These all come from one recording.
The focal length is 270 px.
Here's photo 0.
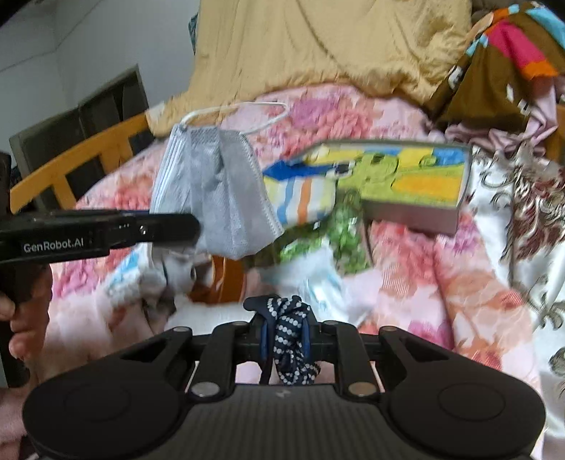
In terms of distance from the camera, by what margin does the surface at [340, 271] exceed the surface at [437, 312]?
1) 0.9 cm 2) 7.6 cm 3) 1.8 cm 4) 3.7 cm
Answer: 2)
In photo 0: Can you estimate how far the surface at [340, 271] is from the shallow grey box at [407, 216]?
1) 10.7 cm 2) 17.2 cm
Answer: 1)
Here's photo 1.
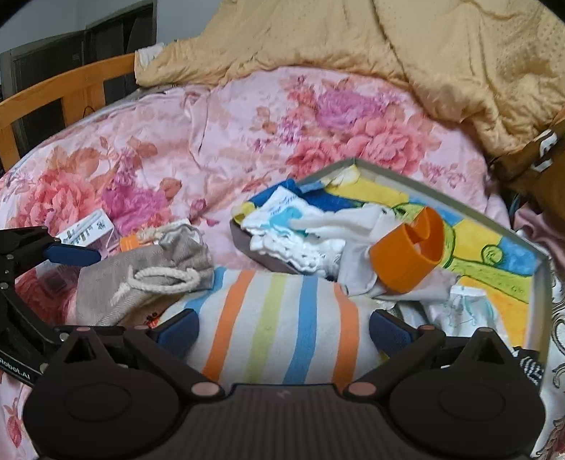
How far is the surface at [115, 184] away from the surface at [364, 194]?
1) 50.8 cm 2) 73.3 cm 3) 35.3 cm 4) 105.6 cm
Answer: 3)
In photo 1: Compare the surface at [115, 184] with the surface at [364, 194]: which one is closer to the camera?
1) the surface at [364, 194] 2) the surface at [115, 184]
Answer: 2)
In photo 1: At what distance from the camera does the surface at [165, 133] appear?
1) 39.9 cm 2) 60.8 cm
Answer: 1)
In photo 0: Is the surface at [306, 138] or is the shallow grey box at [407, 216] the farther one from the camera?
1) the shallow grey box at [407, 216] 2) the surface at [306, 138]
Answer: 2)
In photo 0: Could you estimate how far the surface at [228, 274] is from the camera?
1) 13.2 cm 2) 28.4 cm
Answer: 2)
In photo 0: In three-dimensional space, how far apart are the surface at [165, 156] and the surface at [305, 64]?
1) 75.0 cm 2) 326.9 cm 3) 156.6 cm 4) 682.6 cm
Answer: 1)
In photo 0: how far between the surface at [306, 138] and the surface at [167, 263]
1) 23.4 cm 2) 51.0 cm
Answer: 2)
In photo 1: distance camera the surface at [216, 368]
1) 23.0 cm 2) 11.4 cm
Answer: 2)
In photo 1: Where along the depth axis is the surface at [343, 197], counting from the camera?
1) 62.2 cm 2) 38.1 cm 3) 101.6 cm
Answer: 2)
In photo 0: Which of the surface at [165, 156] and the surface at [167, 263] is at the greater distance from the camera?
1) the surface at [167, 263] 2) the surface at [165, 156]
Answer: 1)
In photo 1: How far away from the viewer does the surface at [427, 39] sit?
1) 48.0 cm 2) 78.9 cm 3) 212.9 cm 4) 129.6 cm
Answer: 1)
